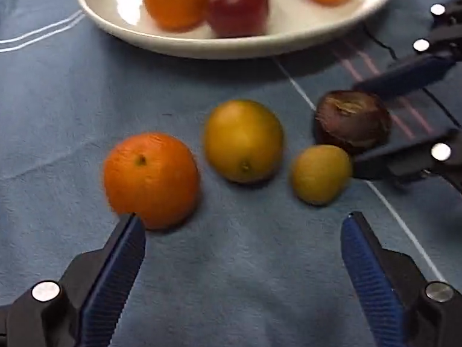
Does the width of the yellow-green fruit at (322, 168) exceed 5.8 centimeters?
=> No
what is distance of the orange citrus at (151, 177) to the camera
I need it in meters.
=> The estimated depth of the orange citrus at (151, 177) from the camera is 0.148 meters.
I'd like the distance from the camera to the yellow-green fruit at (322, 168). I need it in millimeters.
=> The distance between the lens and the yellow-green fruit at (322, 168) is 159 millimeters.
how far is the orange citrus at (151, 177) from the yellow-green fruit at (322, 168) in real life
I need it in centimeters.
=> Between the yellow-green fruit at (322, 168) and the orange citrus at (151, 177), the distance is 7.3 centimeters.
